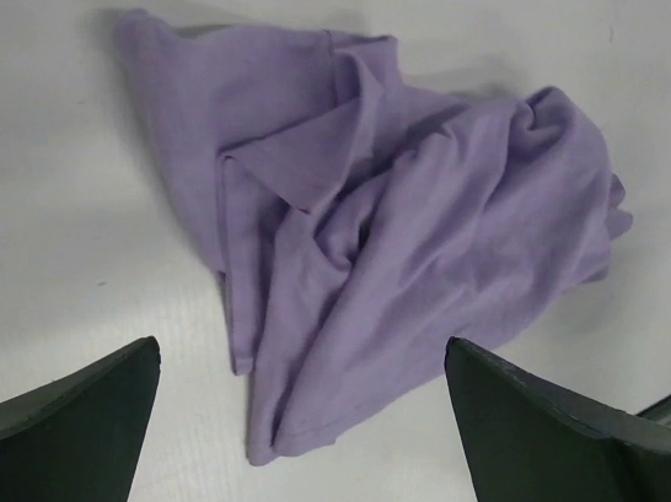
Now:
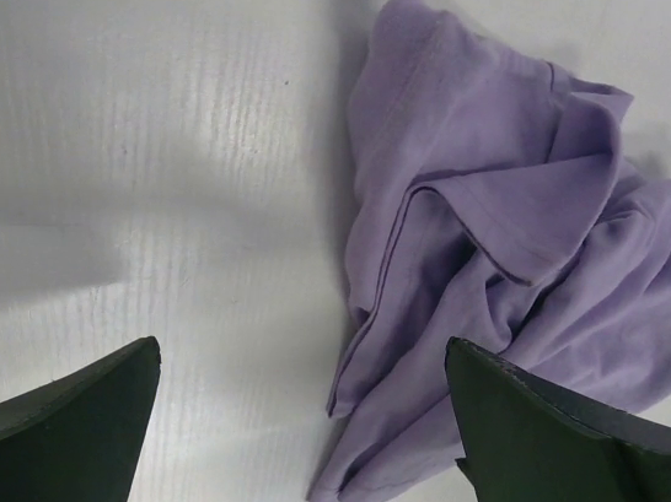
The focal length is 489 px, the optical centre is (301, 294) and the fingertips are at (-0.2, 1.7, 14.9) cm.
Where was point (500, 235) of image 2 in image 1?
[289, 178]
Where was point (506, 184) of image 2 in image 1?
[297, 137]
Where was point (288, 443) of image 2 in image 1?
[208, 407]
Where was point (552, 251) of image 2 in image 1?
[328, 180]
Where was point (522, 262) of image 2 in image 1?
[305, 195]
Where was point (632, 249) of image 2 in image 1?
[433, 167]
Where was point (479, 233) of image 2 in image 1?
[270, 182]
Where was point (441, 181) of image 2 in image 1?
[241, 147]
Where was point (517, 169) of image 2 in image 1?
[307, 123]
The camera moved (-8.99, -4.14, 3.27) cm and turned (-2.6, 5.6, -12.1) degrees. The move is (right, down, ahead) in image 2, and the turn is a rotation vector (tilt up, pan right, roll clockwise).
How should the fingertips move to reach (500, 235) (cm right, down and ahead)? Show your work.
Same point in image 1: (289, 178)
Lens distortion: small
Without the rotation = (289, 178) rotated by (2.6, -5.6, 12.1) degrees = (268, 149)
Disparity in x = 268 - 500 = -232 px
Pixels from centre = 268 - 301 = -33 px
Depth = (focal length * move right - pixels from centre * move ahead) / disparity = (489 * (-8.99) - (-33) * 3.27) / (-232) = (-4396.11 - (-107.91)) / (-232) = -4288.2 / (-232) = 18.5 cm
Right of the camera = (x - centre x) * depth / focal length = (500 - 301) * 18.5 / 489 = 7.5 cm
Down from the camera = (y - centre y) * depth / focal length = (235 - 294) * 18.5 / 489 = -2.2 cm
From the fingertips = (right, down, depth) - fingertips = (7.5, -2.2, 18.5) - (-0.2, 1.7, 14.9) = (7.7, -3.9, 3.6) cm
Would closing now pinch that exact spot? no
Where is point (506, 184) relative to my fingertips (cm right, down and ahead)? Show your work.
Same point in image 1: (297, 137)
Lens distortion: small
Without the rotation = (297, 137) rotated by (2.6, -5.6, 12.1) degrees = (285, 110)
Disparity in x = 285 - 506 = -221 px
Pixels from centre = 285 - 301 = -16 px
Depth = (focal length * move right - pixels from centre * move ahead) / disparity = (489 * (-8.99) - (-16) * 3.27) / (-221) = (-4396.11 - (-52.32)) / (-221) = -4343.79 / (-221) = 19.7 cm
Right of the camera ≈ 8.4 cm
Down from the camera ≈ -4.5 cm
From the fingertips = (right, down, depth) - fingertips = (8.4, -4.5, 19.7) - (-0.2, 1.7, 14.9) = (8.6, -6.2, 4.8) cm
Would closing now pinch that exact spot? no
